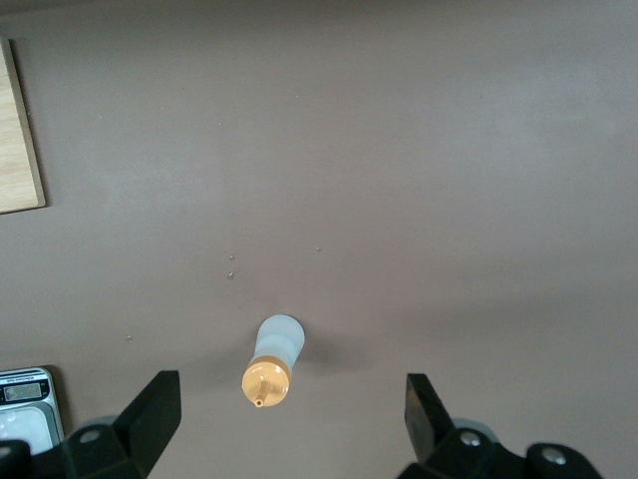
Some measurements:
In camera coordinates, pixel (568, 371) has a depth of 593 millimeters.
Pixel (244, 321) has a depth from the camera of 590 millimeters.
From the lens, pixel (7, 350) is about 600 millimeters away.
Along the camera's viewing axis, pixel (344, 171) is 565 millimeters out.
